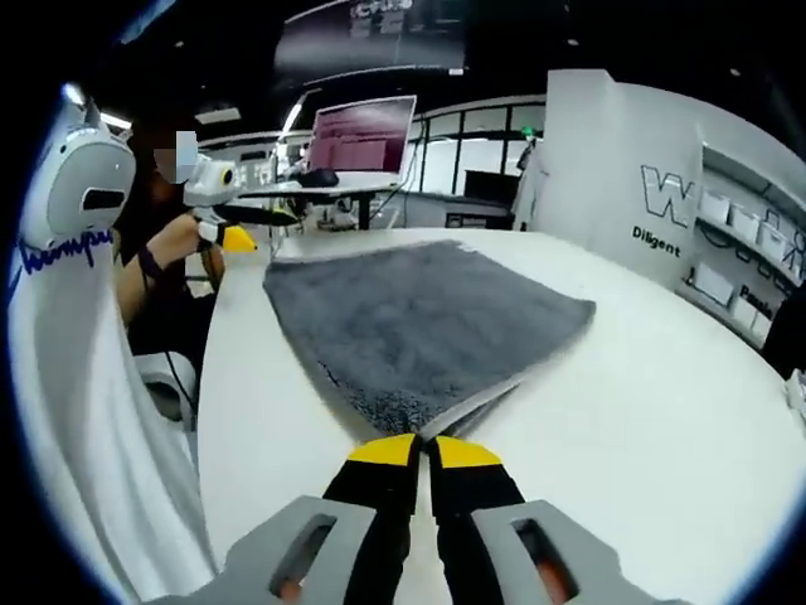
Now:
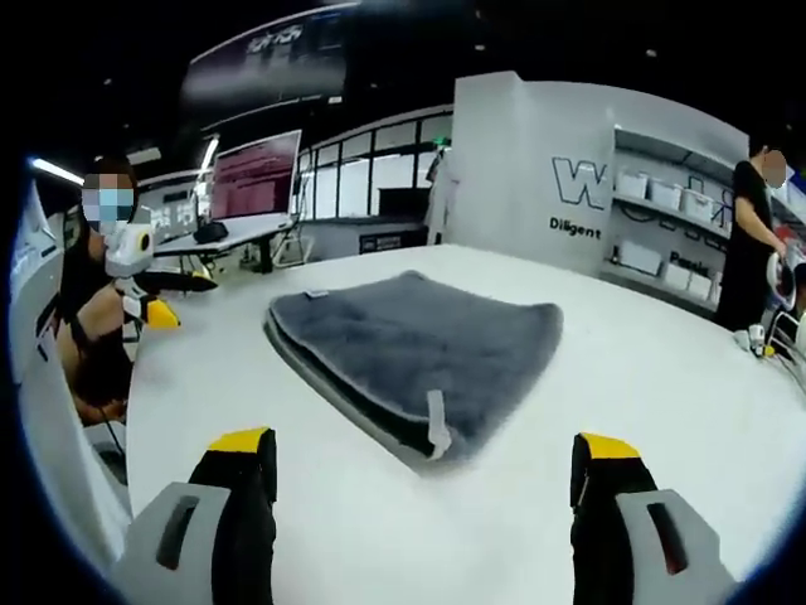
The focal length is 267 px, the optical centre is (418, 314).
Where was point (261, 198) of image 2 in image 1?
[369, 156]
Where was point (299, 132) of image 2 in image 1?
[413, 98]
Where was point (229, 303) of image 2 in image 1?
[331, 251]
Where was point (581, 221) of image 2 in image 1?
[663, 235]
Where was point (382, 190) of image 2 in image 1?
[468, 172]
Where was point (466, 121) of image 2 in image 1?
[558, 114]
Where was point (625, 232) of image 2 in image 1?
[703, 255]
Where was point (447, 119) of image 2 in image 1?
[540, 109]
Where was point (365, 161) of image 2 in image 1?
[453, 142]
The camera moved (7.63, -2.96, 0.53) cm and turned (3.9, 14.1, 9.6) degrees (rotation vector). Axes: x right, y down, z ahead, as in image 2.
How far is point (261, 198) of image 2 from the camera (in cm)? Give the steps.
Same point in image 1: (369, 156)
Lens distortion: too large to triangulate
Depth ~ 56.1 cm
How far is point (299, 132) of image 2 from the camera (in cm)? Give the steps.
Same point in image 1: (413, 98)
Lens distortion: too large to triangulate
Depth ~ 50.5 cm
